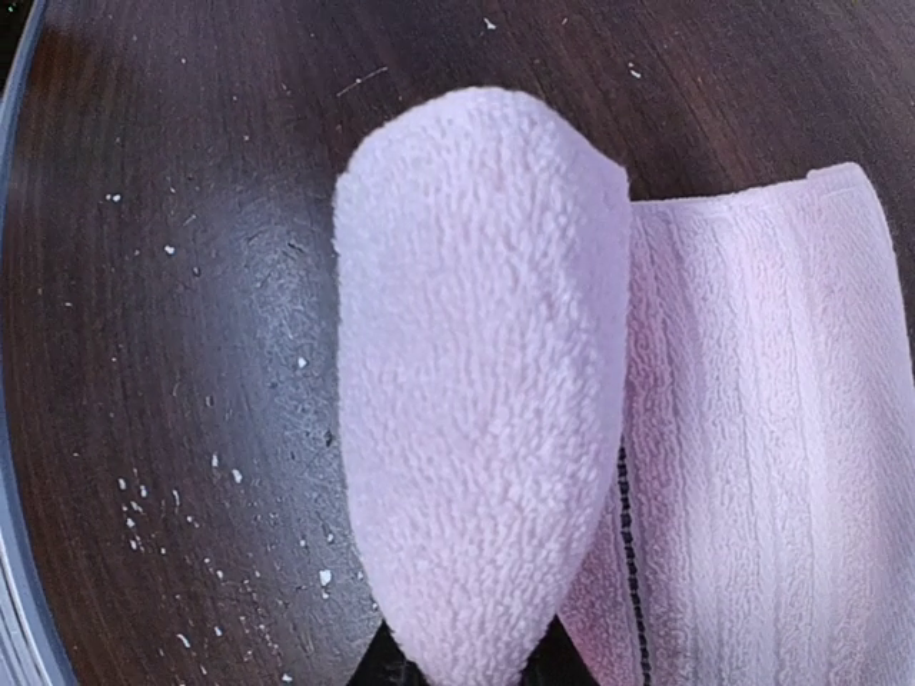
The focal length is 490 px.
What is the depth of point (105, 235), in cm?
16.0
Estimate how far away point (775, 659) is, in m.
0.087
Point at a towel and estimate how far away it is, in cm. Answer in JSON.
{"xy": [483, 220], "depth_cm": 5.7}
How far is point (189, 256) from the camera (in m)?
0.145
